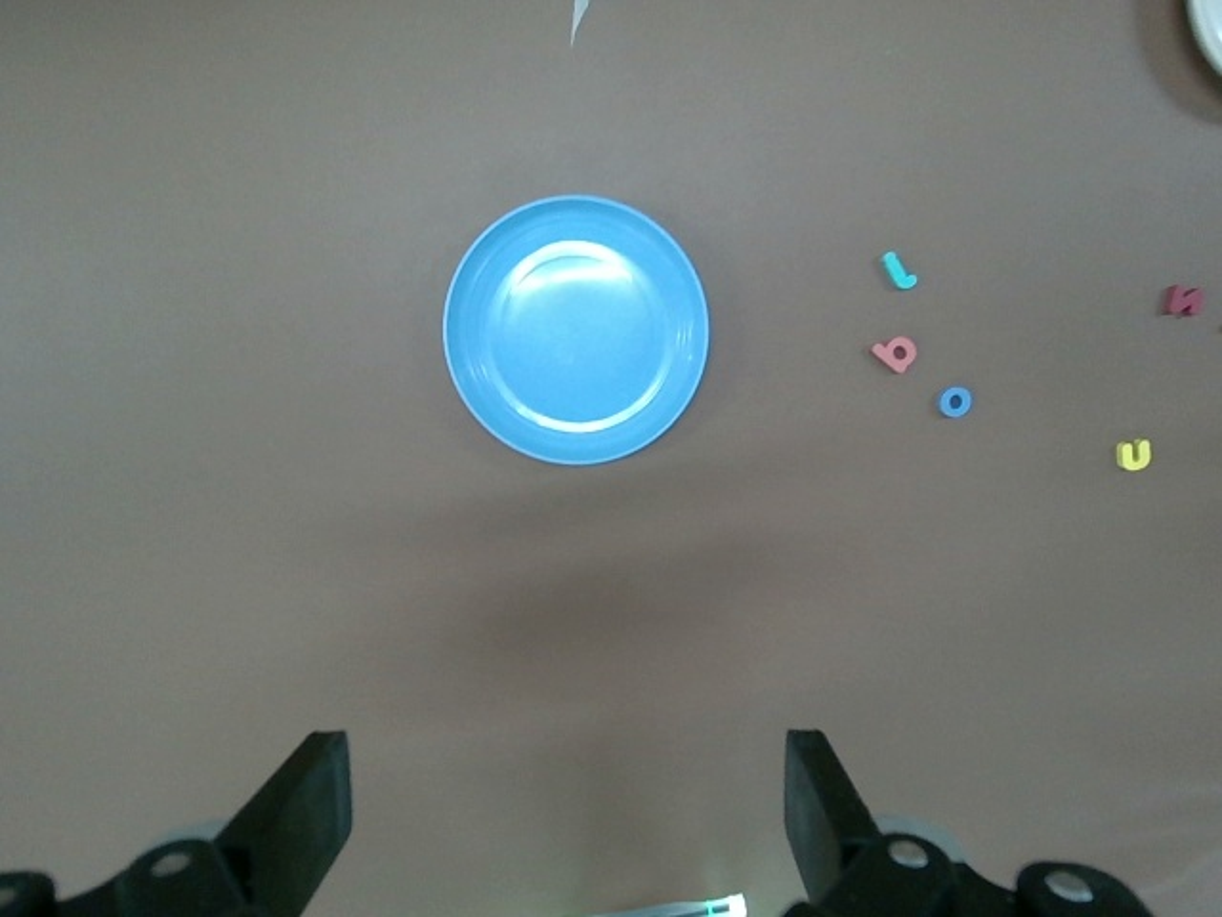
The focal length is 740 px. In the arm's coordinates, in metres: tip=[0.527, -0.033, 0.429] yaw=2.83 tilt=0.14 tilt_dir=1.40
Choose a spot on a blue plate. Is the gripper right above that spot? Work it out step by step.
Blue plate: at (575, 327)
Where the gripper would land: (592, 421)
Offset right in the image: about -0.010 m
Offset up in the image: about 0.073 m
Image right, in the arm's axes = (cos(yaw), sin(yaw)) = (cos(2.83), sin(2.83)) = (-0.952, 0.307)
Image up, in the arm's axes = (-sin(yaw), cos(yaw)) = (-0.307, -0.952)
Move = offset right * image right + offset up * image up = -0.010 * (-0.952, 0.307) + 0.073 * (-0.307, -0.952) = (-0.013, -0.073) m
New position = tip + move = (0.527, -0.033) + (-0.013, -0.073) = (0.514, -0.106) m
Distance to move = sqrt((-0.013)^2 + (-0.073)^2) = 0.074 m
Lined up (within 0.02 m)? 0.074 >= 0.02, so no
